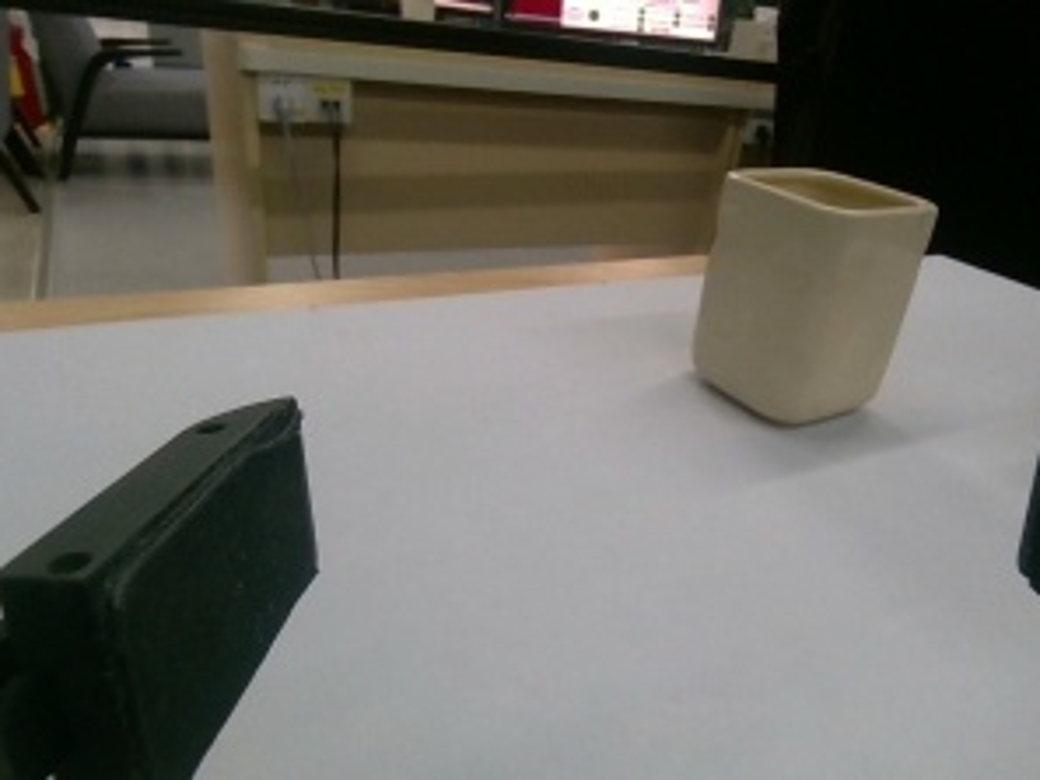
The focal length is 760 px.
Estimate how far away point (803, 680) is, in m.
0.233
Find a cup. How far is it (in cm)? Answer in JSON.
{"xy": [821, 236], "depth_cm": 32.5}
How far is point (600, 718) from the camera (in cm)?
21.2
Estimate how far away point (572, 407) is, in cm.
37.3
